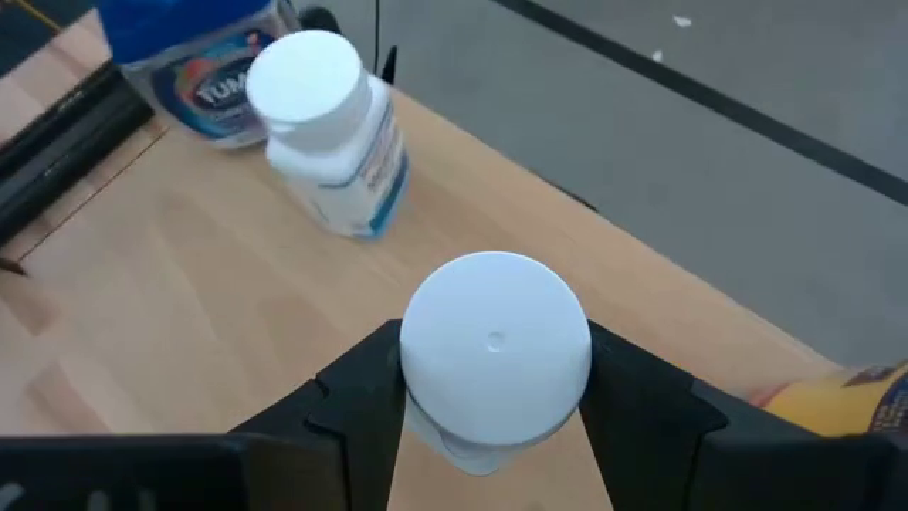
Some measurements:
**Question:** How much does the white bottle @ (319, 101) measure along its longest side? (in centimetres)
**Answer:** Somewhere around 8.8cm.

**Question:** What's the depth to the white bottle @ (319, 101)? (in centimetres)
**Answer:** 15.4cm, roughly.

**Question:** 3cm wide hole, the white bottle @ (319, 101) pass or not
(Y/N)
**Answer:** N

